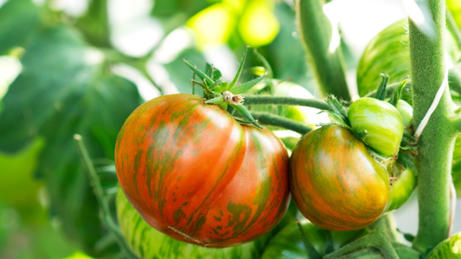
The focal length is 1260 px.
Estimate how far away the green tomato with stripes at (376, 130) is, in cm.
56.2
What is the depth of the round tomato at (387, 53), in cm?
64.6
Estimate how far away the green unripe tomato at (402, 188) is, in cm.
59.7
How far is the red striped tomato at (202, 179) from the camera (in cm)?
55.8
